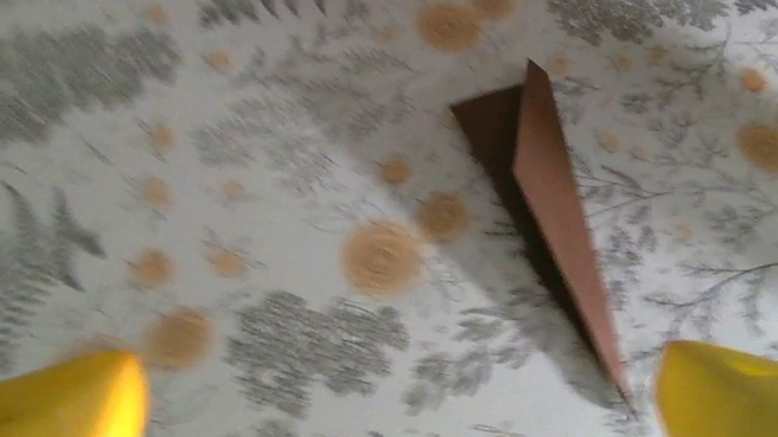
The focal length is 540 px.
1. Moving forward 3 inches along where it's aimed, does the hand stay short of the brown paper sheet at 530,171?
yes
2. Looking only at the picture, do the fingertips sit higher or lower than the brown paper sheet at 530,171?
lower
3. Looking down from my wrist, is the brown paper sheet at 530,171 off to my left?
no
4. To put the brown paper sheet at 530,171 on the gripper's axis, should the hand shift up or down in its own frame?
down
